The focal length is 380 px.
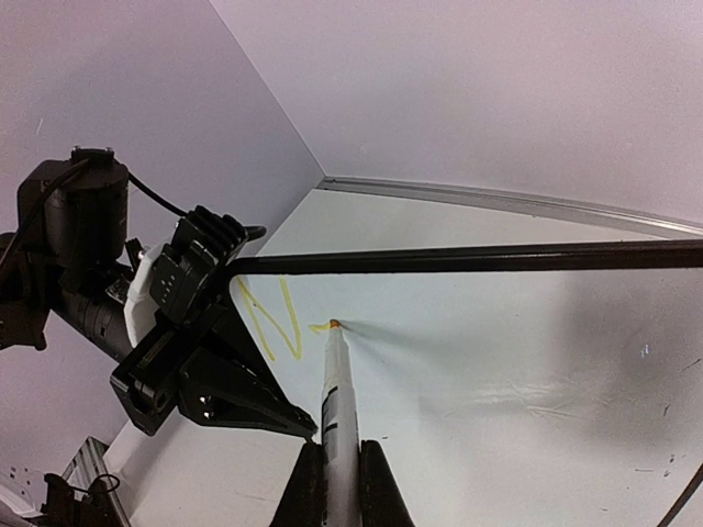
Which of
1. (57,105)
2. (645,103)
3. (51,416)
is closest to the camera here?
(645,103)

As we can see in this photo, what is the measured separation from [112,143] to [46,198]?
44.7 cm

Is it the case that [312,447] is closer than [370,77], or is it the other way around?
[312,447]

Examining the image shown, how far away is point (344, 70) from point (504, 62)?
0.876 ft

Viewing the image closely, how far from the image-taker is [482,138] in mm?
498

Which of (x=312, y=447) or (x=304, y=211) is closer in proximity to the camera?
(x=312, y=447)

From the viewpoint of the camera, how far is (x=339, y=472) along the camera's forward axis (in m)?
0.077

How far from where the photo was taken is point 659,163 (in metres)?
0.330

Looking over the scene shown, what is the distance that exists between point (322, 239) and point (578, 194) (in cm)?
42.8

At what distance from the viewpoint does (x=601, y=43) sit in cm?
28.4

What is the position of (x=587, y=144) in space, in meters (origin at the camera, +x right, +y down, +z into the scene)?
(0.304, -0.150, 0.389)

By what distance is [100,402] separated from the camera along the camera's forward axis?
0.579 m

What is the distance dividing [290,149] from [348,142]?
14.3 centimetres

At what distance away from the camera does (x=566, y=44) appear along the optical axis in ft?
1.027

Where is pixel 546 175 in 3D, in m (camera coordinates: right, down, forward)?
(0.285, -0.125, 0.469)

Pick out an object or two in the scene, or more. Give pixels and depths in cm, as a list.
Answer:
- slim white marker (338,412): 9.8 cm

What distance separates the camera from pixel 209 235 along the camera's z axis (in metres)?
0.142

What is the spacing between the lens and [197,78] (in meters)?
0.599
